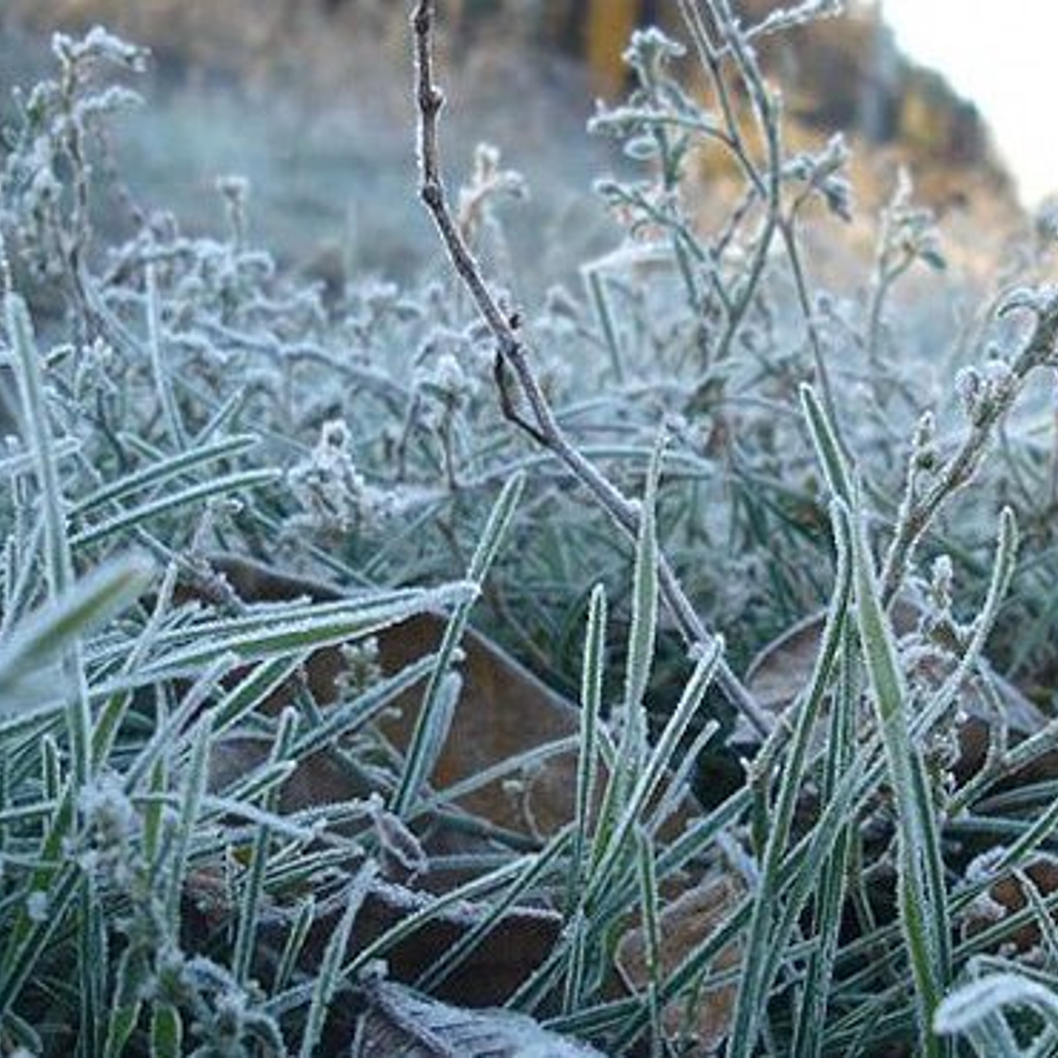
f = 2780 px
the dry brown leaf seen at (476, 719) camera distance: 21 in
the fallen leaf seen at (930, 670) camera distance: 20 in
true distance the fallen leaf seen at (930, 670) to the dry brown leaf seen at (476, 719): 3 in
